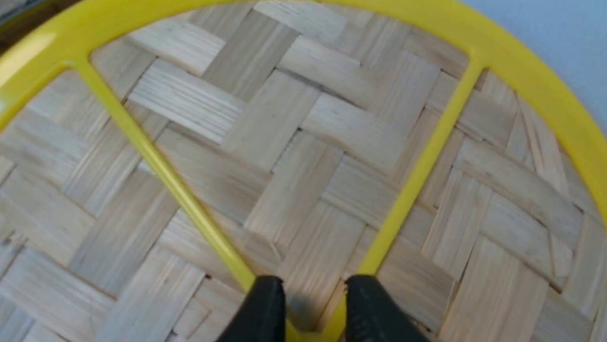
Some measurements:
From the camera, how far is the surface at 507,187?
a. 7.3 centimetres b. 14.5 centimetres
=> b
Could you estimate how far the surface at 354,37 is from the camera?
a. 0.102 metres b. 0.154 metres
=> b
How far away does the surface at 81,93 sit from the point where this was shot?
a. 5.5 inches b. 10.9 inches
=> a
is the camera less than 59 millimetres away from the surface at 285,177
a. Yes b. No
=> b
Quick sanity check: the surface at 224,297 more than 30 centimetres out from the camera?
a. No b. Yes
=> a
